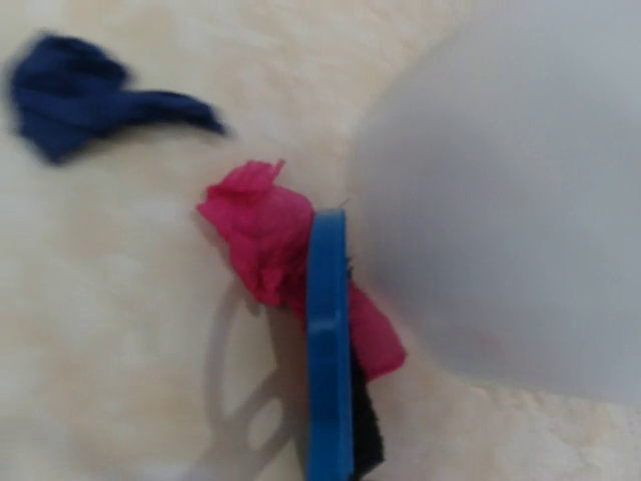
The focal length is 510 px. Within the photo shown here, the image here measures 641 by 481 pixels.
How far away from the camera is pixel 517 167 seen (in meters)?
0.139

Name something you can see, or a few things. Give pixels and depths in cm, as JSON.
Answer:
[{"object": "blue brush", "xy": [328, 341], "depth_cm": 11.5}, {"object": "pink scrap", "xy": [262, 235], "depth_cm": 16.1}, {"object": "dark blue scrap", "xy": [70, 95], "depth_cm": 13.3}]

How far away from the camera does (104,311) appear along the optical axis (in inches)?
5.65

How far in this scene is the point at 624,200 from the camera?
0.369 feet

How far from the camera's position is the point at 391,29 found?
24.4cm

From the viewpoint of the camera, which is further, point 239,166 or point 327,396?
point 239,166

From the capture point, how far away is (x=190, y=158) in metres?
0.168

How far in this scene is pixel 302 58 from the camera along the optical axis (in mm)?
206

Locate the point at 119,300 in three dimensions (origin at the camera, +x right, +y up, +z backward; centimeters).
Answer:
(-5.9, -1.8, -14.7)

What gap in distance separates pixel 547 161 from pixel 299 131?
0.326ft

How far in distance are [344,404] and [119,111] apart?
0.102 meters

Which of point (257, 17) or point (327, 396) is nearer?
point (327, 396)

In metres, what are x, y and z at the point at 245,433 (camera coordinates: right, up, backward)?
(-0.023, -0.065, -0.164)

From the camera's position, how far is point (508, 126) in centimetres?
14.1

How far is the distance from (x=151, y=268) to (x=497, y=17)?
0.141m

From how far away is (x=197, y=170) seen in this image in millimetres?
169

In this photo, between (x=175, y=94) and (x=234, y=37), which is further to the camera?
(x=234, y=37)

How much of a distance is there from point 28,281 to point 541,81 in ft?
0.504
